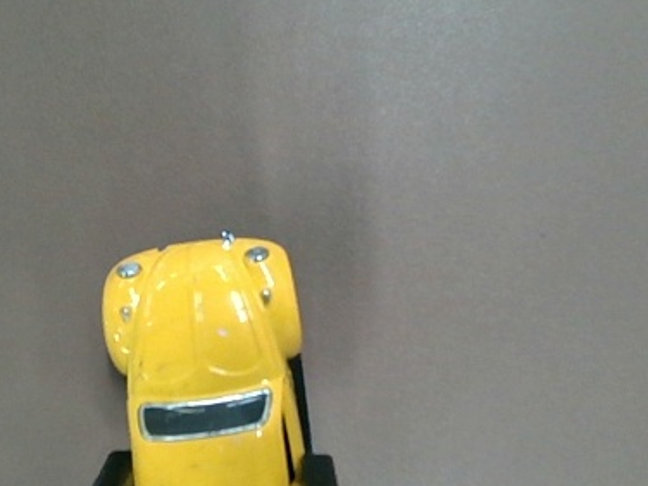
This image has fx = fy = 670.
- Not the pixel distance, the real one: how far is the yellow beetle car at (207, 428) from point (361, 209) in mm?
- 72 millimetres
- Not the pixel distance, the real one: how far is point (369, 133) from point (321, 100) in mm?
- 16 millimetres
- Not the pixel distance, the real one: how far is point (297, 267) from point (355, 295) in mm?
- 17 millimetres
- Not the pixel distance, the real one: how far is point (192, 38) from point (312, 228) in mm?
- 60 millimetres
- Is point (312, 228) nearer the camera than the yellow beetle car at (207, 428) is? Answer yes or no.
- no
- If I'm looking through this camera, how far away is point (321, 100) in mm?
- 180 millimetres
- Report the depth value at point (355, 295). Give it in mm.
- 181 millimetres
- At what distance from the camera does point (361, 209) appear in mm?
- 181 millimetres
